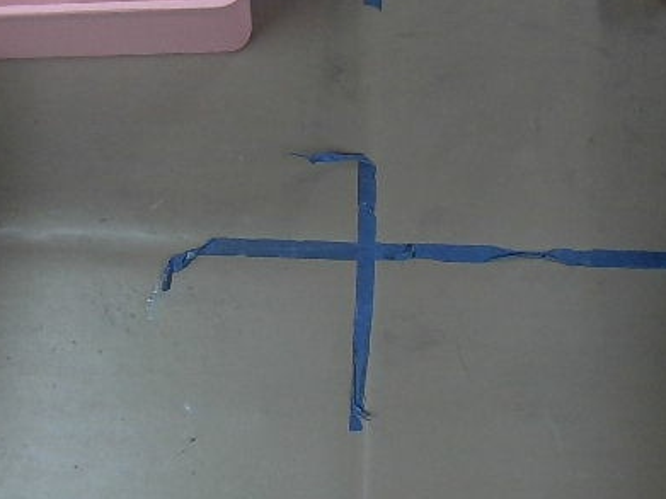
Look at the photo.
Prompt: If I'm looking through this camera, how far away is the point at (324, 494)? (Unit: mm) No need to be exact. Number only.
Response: 442

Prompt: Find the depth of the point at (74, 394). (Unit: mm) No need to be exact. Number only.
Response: 443

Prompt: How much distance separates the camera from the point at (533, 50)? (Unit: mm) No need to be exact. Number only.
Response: 449

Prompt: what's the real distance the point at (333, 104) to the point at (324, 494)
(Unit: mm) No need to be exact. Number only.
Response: 220

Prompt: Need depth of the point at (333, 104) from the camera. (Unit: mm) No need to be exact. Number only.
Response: 448

